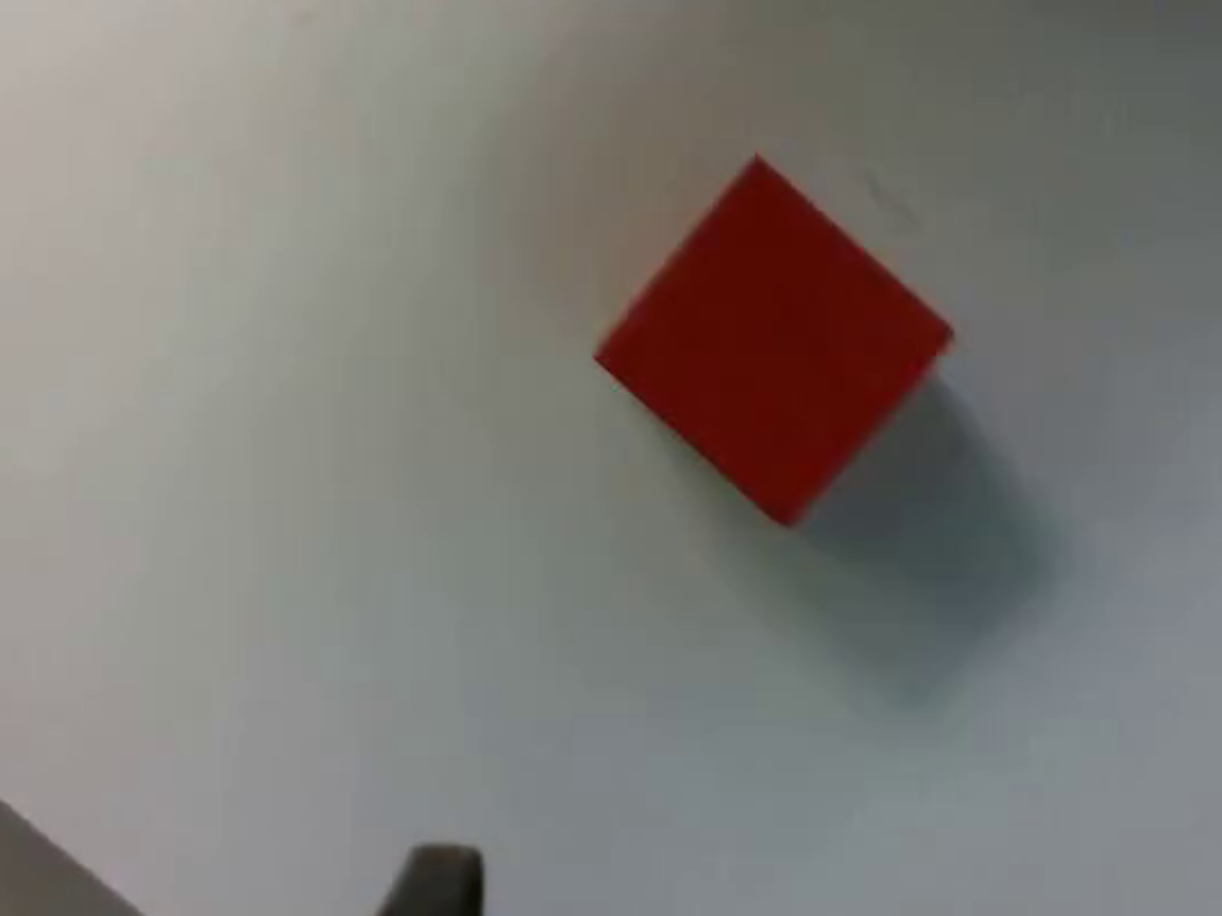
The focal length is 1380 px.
Judging by the image, how wide do you think the cube is? Tell me briefly.
Close to 5.1 centimeters.
Looking at this photo, what's the depth of the cube? Answer in a sentence.
It's 25.9 centimeters away.
